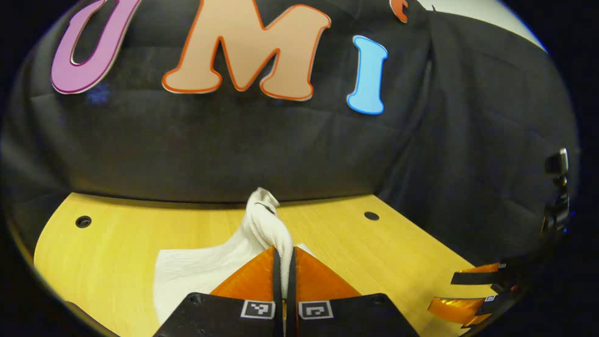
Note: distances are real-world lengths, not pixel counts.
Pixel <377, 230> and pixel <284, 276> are 0.48 m apart.
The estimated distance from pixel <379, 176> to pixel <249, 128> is 0.48 m.
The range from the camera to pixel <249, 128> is 0.36 m.
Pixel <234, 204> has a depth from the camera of 0.49 m.
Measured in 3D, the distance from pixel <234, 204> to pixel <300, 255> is 0.40 m.
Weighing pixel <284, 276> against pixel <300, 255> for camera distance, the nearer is pixel <284, 276>.
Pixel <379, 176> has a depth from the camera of 0.63 m.
